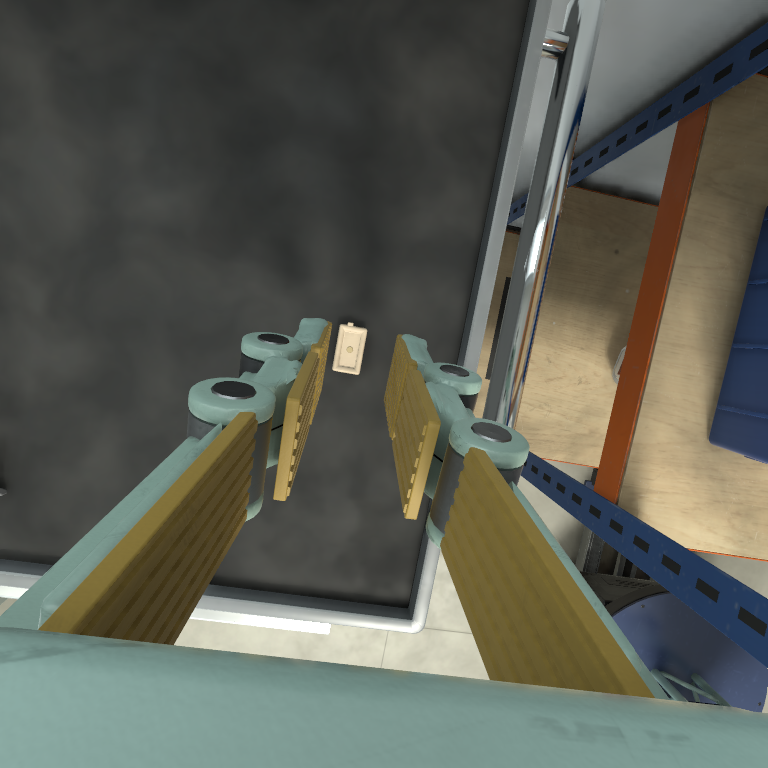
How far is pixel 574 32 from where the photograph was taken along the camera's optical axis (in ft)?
1.078

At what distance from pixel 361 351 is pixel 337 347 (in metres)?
0.013

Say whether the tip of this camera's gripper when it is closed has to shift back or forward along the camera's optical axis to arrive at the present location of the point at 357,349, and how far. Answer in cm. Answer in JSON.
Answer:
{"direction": "forward", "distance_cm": 6.6}

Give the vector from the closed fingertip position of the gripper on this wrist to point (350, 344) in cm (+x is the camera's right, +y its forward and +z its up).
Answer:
(-0.7, 6.5, 1.9)

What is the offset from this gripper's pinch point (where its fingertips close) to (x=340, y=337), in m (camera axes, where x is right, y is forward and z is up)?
(-0.013, 0.064, 0.023)

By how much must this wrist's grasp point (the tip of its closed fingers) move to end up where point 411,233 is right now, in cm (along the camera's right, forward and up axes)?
(2.5, 6.7, 8.0)

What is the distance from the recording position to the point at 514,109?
0.843ft

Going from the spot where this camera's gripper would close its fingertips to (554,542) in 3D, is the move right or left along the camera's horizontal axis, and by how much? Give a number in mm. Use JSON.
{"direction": "right", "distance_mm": 42}

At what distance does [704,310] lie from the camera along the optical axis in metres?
0.460

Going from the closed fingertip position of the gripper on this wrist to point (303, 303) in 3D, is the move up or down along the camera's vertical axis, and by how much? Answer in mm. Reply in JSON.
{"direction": "up", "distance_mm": 41}

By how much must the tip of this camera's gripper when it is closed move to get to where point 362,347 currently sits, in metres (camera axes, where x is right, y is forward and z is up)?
(-0.001, 0.065, 0.018)

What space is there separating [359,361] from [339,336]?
0.017 metres

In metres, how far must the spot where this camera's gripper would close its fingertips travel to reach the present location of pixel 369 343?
0.074

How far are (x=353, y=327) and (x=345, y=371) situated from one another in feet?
0.079

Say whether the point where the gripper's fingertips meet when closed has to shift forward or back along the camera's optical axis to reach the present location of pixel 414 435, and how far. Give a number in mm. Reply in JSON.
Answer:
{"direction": "back", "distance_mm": 55}

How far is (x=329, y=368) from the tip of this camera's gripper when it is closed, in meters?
0.073

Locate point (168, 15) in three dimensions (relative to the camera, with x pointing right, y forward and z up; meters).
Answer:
(-0.106, 0.243, 0.182)

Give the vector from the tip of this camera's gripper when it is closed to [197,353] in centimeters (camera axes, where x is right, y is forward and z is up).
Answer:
(-8.9, 6.2, 1.4)

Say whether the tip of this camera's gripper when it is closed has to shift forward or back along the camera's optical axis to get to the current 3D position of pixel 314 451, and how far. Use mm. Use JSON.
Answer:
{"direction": "forward", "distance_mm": 74}

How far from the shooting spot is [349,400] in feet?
0.896
